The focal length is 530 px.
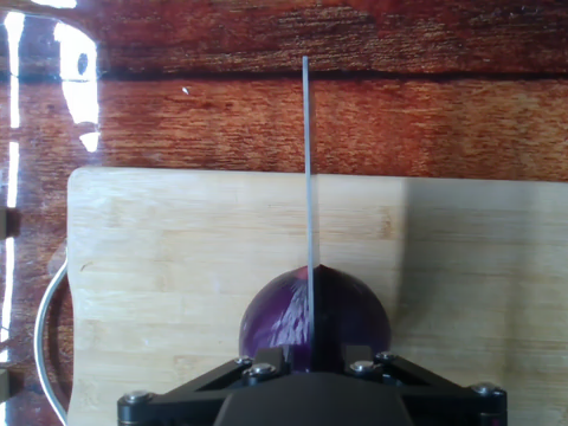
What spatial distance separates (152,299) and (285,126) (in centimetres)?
14.2

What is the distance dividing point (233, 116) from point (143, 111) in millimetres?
60

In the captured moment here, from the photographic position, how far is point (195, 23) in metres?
0.354

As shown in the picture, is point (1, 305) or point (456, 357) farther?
point (1, 305)

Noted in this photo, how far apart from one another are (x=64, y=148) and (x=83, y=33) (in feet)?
0.251

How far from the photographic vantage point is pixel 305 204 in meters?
0.335

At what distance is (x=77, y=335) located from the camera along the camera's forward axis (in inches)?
14.13

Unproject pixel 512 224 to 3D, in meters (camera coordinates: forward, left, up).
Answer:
(0.321, -0.141, -0.007)

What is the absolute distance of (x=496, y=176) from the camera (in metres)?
0.337

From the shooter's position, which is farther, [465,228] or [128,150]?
[128,150]

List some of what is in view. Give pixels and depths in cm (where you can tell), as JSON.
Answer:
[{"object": "red onion", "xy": [284, 320]}, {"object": "knife", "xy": [309, 178], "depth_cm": 33.3}]

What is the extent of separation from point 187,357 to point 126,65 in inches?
7.68

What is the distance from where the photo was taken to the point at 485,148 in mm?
337

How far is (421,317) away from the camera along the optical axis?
331 mm

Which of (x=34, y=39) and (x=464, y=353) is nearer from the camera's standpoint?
(x=464, y=353)

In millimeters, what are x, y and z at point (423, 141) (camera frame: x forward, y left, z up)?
(341, -90, 47)

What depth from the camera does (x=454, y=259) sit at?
1.070ft

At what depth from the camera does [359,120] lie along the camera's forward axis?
13.59 inches
